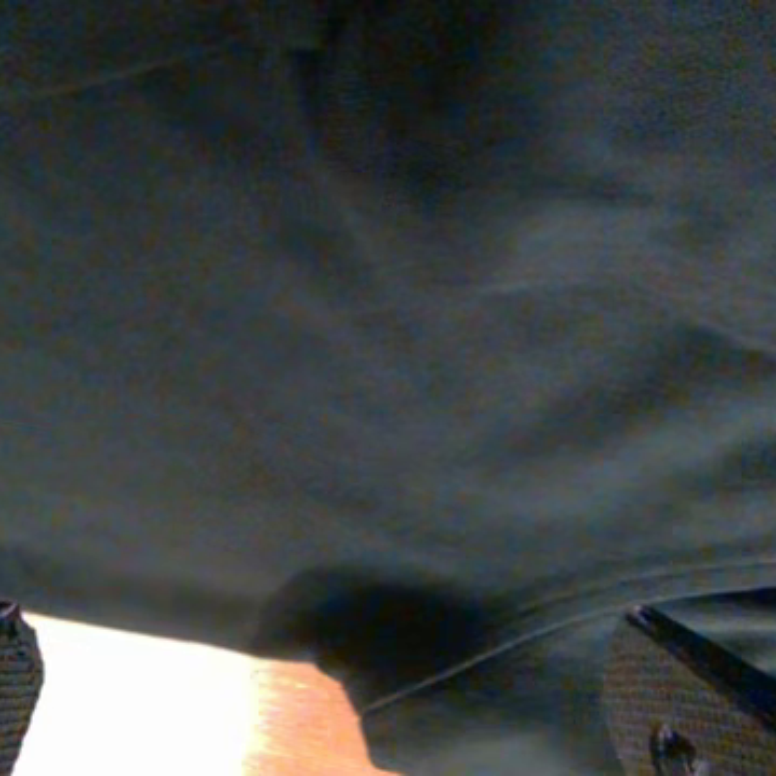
**what sideways move puts the gripper in line with the fabric at <363, 335>?**
0.4 in right

**up or down in the picture so the gripper points at the fabric at <363, 335>**
up

**tcp to the fabric at <363, 335> along the approach axis, how far**
3.2 in

